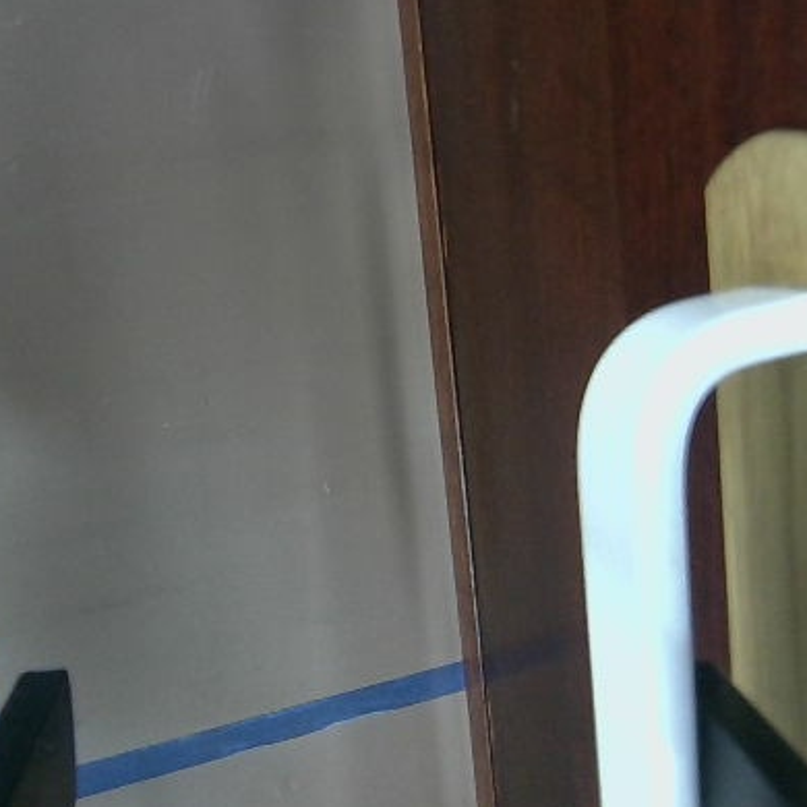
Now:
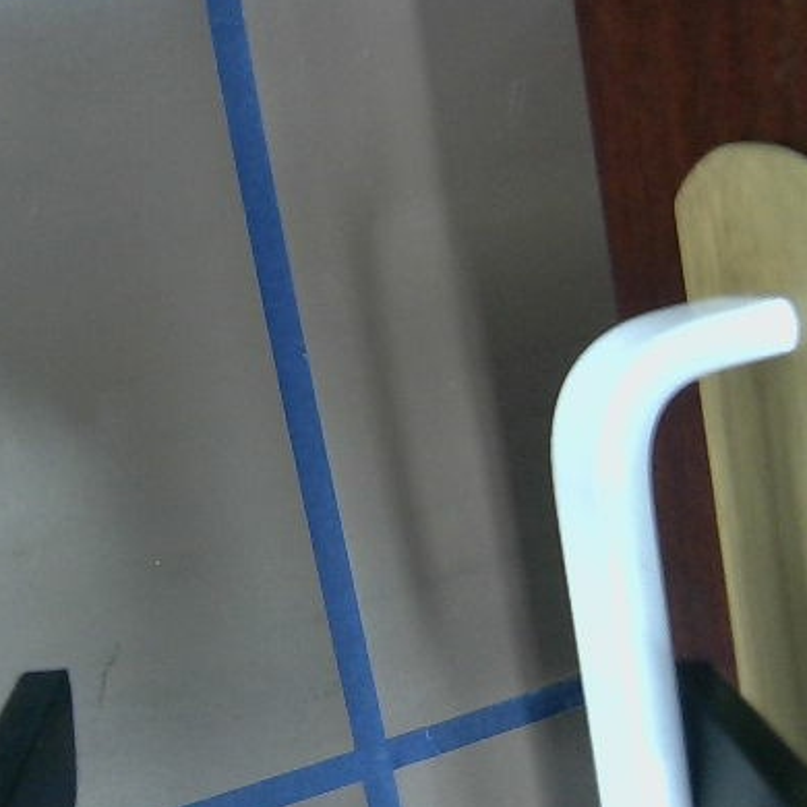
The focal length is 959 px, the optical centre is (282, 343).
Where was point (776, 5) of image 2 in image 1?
moved
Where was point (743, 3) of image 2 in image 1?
moved
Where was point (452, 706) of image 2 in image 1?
[87, 750]
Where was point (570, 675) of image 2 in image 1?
[227, 721]
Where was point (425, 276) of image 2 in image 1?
[79, 279]
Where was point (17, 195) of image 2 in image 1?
out of view
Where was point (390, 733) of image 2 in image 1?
hidden
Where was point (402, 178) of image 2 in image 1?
[57, 168]
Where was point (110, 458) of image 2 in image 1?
out of view
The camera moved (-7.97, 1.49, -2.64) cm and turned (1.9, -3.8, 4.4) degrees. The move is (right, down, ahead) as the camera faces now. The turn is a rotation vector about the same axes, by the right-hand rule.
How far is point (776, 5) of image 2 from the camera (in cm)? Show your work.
Same point in image 1: it moved, so can't triangulate
Estimated depth: about 13.1 cm
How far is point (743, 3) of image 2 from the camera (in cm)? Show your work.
Same point in image 1: it moved, so can't triangulate
Estimated depth: about 13.5 cm
